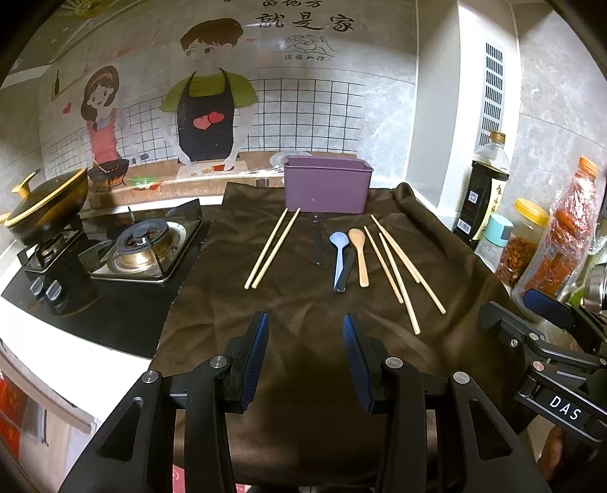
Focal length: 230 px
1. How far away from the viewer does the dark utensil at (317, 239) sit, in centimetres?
41.9 centimetres.
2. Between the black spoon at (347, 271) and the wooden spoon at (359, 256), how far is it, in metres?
0.045 metres.
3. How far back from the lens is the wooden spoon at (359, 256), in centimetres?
37.1 centimetres.
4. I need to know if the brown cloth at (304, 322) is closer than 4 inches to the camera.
No.
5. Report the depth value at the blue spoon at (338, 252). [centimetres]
37.3 centimetres.
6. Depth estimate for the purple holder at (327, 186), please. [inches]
18.5 inches.
